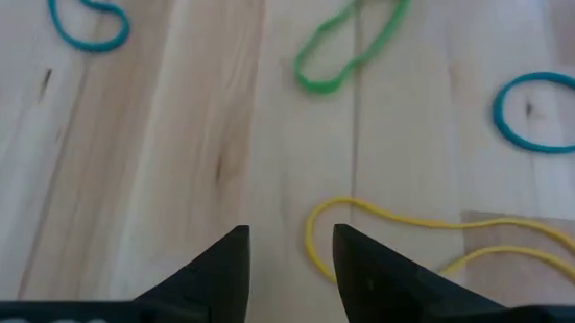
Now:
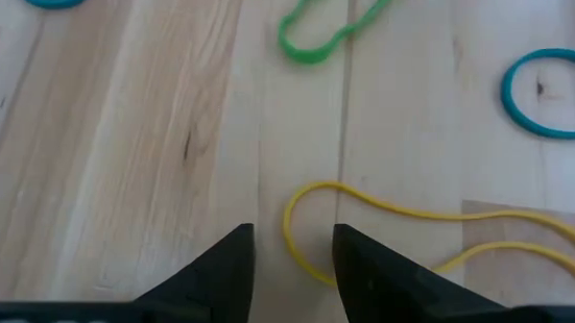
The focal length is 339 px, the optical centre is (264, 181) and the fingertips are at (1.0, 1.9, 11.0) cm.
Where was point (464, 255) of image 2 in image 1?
[465, 259]
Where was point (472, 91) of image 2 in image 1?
[468, 112]
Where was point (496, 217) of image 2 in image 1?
[493, 224]
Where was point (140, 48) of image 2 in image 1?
[174, 84]
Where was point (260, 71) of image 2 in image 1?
[280, 101]
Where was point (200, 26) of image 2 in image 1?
[226, 63]
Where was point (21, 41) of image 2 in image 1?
[70, 81]
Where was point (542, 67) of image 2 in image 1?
[530, 89]
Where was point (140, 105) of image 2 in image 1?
[176, 135]
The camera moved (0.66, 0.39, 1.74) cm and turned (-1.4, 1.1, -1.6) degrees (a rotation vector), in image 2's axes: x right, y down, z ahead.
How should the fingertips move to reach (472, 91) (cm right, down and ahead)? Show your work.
Same point in image 1: (468, 112)
Lens distortion: small
Without the rotation = (468, 112) rotated by (1.4, -1.1, 1.6) degrees = (462, 110)
Shift in y = 110 − 91 = 19 px
Pixels from centre = 110 − 181 = -71 px
Depth = (focal length × move down − pixels from centre × move ahead) ÷ shift = (339 × 0.39 − (-71) × 1.74) ÷ 19 = (132.21 − (-123.54)) ÷ 19 = 255.75 ÷ 19 = 13.5 cm
Right of the camera ≈ 8.4 cm
Down from the camera ≈ -3.7 cm
Offset = (right, down, depth) − fingertips = (8.4, -3.7, 13.5) − (1.0, 1.9, 11.0) = (7.4, -5.6, 2.5) cm
Between the fingers? no
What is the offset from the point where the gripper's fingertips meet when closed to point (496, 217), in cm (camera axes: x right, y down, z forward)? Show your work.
Same point in image 1: (493, 224)
Lens distortion: small
Without the rotation = (493, 224) rotated by (1.4, -1.1, 1.6) degrees = (482, 221)
Shift in x = 482 − 496 = -14 px
Pixels from centre = 482 − 264 = 218 px
Depth = (focal length × move right − pixels from centre × move ahead) ÷ shift = (339 × 0.66 − 218 × 1.74) ÷ (-14) = (223.74 − 379.32) ÷ (-14) = -155.58 ÷ (-14) = 11.1 cm
Right of the camera = (x − centre x) × depth ÷ focal length = (496 − 264) × 11.1 ÷ 339 = 7.6 cm
Down from the camera = (y − centre y) × depth ÷ focal length = (217 − 181) × 11.1 ÷ 339 = 1.2 cm
Offset = (right, down, depth) − fingertips = (7.6, 1.2, 11.1) − (1.0, 1.9, 11.0) = (6.6, -0.7, 0.1) cm
Between the fingers? no
